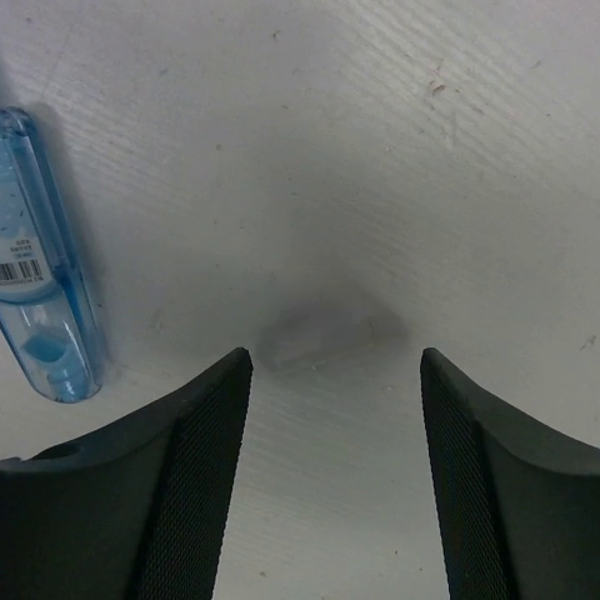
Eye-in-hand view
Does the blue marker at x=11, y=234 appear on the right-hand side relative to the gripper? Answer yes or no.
No.
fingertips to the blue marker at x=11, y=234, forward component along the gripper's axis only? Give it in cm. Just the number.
1.3
